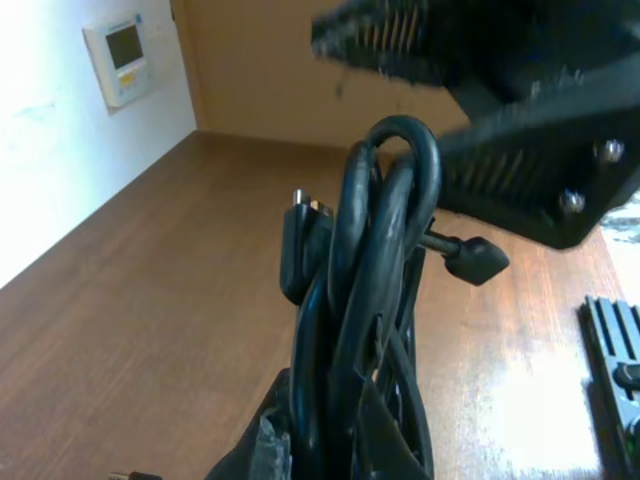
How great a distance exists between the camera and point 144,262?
2.070 feet

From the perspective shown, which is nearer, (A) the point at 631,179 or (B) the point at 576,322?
(A) the point at 631,179

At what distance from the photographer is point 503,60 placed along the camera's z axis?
0.18 metres

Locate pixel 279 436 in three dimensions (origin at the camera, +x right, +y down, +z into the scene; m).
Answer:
(-0.006, 0.030, 0.065)

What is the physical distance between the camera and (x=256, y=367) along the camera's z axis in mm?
482

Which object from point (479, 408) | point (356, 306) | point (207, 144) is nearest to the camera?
point (356, 306)

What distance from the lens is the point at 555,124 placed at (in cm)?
11.6

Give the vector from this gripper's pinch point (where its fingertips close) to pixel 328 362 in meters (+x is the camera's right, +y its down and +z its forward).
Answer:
(0.000, -0.011, -0.013)

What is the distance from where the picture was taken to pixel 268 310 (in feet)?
1.80

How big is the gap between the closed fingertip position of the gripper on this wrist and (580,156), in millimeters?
100

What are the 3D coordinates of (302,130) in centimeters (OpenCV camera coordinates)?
(-3.8, -23.3, 92.4)

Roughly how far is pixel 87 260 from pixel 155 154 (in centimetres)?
30.1

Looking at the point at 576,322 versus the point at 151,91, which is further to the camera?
the point at 151,91

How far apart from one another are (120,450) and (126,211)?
42.9 centimetres

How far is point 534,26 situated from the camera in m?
0.15

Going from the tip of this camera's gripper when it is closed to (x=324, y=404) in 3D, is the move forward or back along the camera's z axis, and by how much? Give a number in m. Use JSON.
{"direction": "back", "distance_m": 0.017}

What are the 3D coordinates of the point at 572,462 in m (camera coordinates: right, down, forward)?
(0.233, 0.205, 0.389)

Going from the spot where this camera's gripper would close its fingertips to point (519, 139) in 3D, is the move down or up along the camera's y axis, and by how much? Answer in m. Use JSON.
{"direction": "up", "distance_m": 0.062}

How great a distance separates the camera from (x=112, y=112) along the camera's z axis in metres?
0.74

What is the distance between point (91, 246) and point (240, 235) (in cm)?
22.4

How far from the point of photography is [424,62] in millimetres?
198

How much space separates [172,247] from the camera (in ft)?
2.15

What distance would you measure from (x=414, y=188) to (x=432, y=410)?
398 millimetres

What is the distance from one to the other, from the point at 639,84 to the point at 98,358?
0.54 m

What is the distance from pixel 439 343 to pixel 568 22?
412mm

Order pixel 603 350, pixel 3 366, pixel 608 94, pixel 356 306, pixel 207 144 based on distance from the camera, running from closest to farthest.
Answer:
pixel 356 306, pixel 608 94, pixel 603 350, pixel 3 366, pixel 207 144

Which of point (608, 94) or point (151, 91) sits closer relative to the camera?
point (608, 94)
